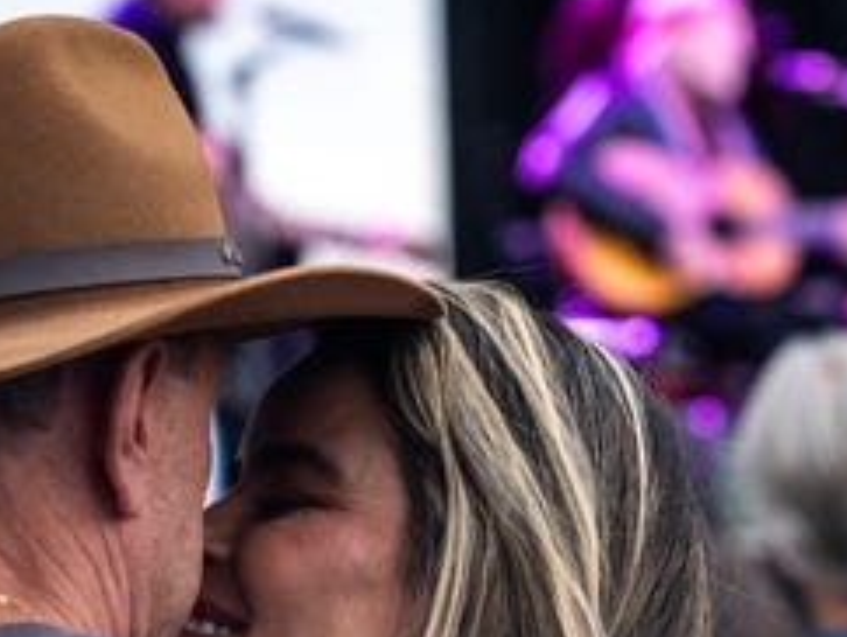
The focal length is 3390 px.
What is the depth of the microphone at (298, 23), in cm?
1070.3
